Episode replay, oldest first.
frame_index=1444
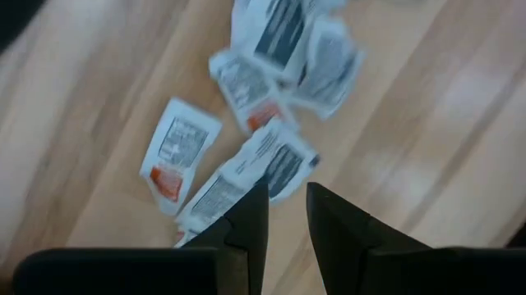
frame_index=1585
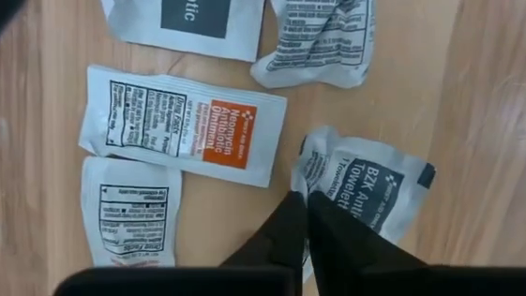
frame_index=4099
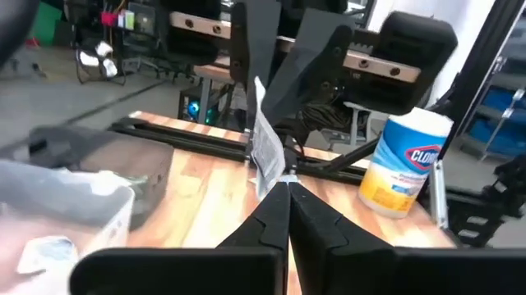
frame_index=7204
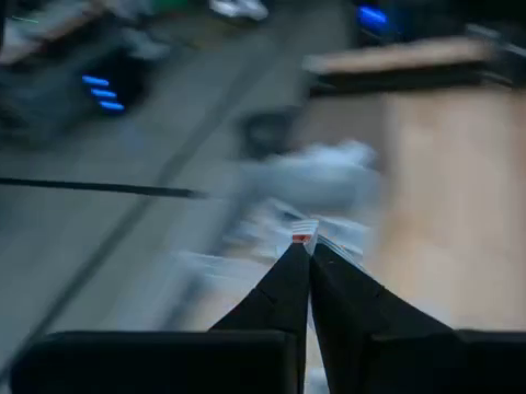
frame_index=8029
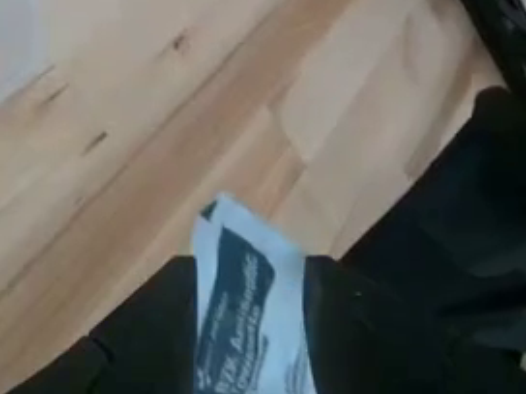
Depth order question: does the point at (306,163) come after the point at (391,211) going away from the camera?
Yes.

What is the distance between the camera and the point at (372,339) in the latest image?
7.8cm.

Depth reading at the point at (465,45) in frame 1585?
Estimated at 9.9cm.

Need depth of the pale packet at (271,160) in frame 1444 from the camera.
The camera is 16.9cm from the pale packet at (271,160) in frame 1444.

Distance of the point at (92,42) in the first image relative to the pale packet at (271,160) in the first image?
My estimate is 11.3cm.

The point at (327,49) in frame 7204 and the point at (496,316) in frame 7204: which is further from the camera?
The point at (327,49) in frame 7204.

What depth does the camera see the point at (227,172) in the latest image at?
It's about 32.4cm away.

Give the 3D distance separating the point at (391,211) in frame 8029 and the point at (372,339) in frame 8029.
It comes to 9.8cm.

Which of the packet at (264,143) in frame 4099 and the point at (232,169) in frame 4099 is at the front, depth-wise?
I'd say the packet at (264,143) in frame 4099.

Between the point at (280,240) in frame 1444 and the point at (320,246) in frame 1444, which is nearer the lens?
The point at (320,246) in frame 1444 sits closer.

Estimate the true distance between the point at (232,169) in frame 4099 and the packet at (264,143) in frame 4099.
I get 46.4cm.

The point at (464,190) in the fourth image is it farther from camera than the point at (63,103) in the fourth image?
No.

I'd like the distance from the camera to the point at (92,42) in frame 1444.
12.5cm from the camera.

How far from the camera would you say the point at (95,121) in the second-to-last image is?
331.6cm.

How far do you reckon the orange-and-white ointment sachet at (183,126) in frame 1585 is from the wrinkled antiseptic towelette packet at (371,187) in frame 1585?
Roughly 6.8cm in a straight line.

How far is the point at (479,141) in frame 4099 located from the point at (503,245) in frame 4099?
About 227.5cm apart.

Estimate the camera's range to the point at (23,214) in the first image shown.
About 14.2cm from the camera.

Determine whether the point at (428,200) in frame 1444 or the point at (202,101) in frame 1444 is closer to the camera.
the point at (202,101) in frame 1444

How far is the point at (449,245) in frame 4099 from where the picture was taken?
I'd say 49.5cm.

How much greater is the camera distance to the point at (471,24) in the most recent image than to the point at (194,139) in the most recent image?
My estimate is 26.6cm.

